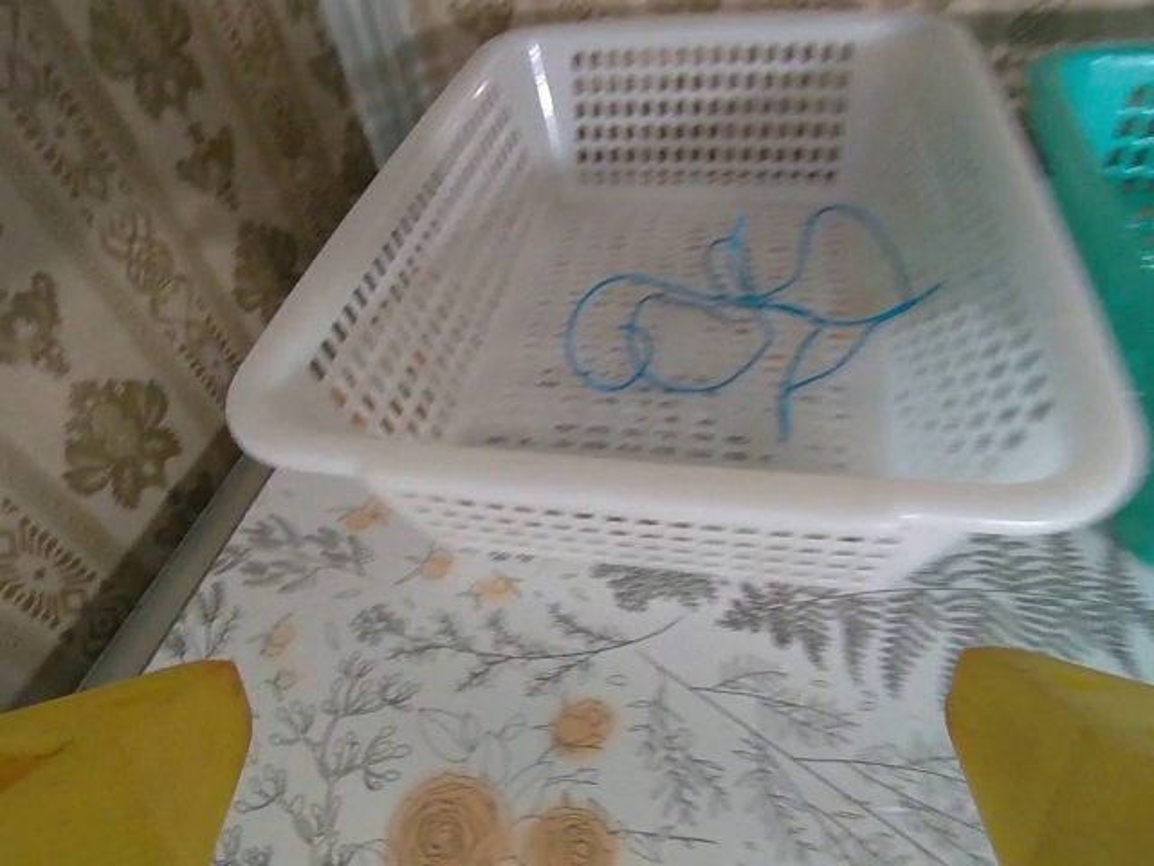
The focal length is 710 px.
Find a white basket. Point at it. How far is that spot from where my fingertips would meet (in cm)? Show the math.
Where the fingertips would meet: at (596, 691), depth ≈ 9.4 cm
White basket: at (590, 152), depth ≈ 45.6 cm
Ahead = object depth - fingertip depth = 45.6 - 9.4 = 36.2 cm
Right of the fingertips ≈ 0.3 cm
Down from the fingertips ≈ -21.7 cm
Straight-line distance = √(ahead² + right² + down²) = √(36.2² + 0.3² + (-21.7)²) = 42.2 cm
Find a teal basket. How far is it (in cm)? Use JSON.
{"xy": [1091, 94], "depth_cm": 32.7}
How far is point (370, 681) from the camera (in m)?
0.27
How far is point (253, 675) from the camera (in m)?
0.27
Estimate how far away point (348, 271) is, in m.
0.28
